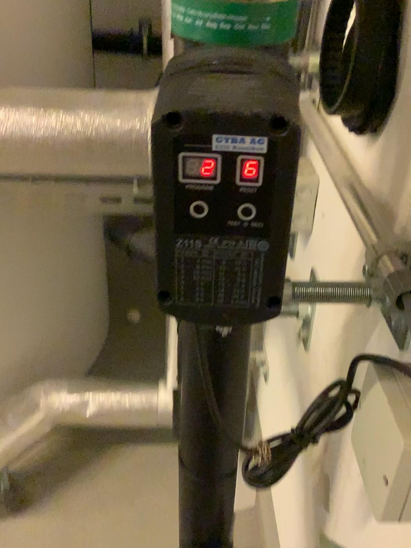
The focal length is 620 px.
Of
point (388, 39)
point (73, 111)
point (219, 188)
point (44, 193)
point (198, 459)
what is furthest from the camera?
point (44, 193)

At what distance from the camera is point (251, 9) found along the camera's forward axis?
383 millimetres

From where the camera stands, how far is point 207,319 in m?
0.39

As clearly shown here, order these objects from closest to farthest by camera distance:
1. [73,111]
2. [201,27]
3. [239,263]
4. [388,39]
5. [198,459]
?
[239,263] < [201,27] < [388,39] < [198,459] < [73,111]

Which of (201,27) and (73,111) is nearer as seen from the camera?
(201,27)

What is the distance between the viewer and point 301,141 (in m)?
0.83

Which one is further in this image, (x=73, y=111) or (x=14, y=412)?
(x=14, y=412)

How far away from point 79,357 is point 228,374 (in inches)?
42.4

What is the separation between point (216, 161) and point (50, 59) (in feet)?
3.29

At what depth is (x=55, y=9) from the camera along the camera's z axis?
3.84 ft

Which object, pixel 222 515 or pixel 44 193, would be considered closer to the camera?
pixel 222 515

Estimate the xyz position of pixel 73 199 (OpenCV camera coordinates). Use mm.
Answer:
(-271, -153, 1295)

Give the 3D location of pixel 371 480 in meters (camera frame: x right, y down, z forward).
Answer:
(0.11, 0.14, 0.42)

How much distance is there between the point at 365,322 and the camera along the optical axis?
0.59 meters

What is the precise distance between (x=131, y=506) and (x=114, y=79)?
1139 mm

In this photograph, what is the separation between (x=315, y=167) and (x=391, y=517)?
52 centimetres

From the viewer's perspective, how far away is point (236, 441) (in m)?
0.55

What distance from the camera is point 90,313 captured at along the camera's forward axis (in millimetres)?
1604

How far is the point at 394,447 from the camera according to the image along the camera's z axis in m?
0.38

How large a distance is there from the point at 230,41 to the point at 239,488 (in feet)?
1.96

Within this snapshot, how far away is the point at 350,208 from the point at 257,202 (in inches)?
13.4

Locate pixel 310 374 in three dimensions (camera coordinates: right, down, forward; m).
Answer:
(0.14, 0.13, 0.81)

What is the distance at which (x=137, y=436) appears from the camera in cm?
144
